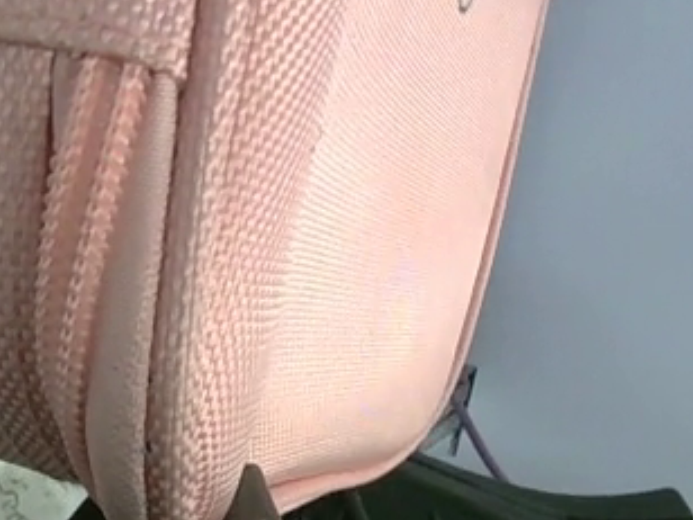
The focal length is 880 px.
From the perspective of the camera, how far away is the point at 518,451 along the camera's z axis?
2.790ft

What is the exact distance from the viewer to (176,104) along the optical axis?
0.291ft

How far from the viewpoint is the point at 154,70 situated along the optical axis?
87 mm

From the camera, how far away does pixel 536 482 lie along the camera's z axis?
843mm

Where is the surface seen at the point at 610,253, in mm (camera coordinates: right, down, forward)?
(226, -3, 811)

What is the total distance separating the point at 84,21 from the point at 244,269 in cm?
2.9

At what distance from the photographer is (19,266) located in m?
0.09

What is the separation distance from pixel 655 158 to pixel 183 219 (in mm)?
762

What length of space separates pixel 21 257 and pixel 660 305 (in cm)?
77.1

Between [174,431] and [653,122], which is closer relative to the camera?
[174,431]

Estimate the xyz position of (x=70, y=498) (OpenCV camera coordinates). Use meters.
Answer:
(-0.098, 0.084, 0.297)

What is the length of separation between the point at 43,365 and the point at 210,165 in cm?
2.7

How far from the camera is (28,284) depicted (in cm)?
8.9

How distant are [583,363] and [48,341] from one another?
0.78m

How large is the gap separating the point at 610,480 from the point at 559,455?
0.05 meters

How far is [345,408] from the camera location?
18.4 cm

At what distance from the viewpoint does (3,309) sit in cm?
9.0

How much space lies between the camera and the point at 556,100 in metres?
0.82

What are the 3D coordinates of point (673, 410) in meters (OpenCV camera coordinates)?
(0.281, 0.133, 0.798)
